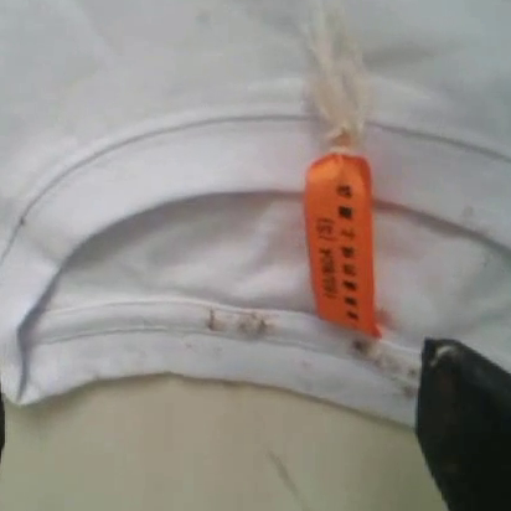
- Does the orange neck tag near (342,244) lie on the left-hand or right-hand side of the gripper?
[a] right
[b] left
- a
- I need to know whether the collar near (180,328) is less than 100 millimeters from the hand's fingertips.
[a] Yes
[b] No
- a
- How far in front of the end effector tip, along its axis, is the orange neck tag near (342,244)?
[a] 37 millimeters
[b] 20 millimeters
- b
